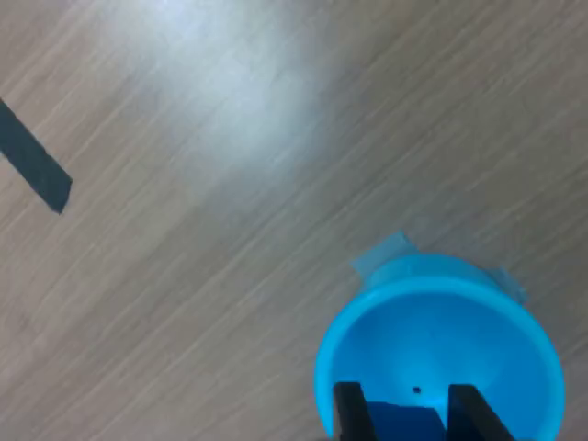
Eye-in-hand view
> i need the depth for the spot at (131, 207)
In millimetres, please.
The depth is 327mm.
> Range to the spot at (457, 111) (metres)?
About 0.281m from the camera.
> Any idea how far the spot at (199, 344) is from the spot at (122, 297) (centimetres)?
Roughly 5.5cm in a straight line.
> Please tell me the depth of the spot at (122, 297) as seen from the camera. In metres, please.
Maybe 0.340m.
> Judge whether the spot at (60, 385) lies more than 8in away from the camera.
yes
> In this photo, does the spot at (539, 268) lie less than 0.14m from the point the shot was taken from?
no
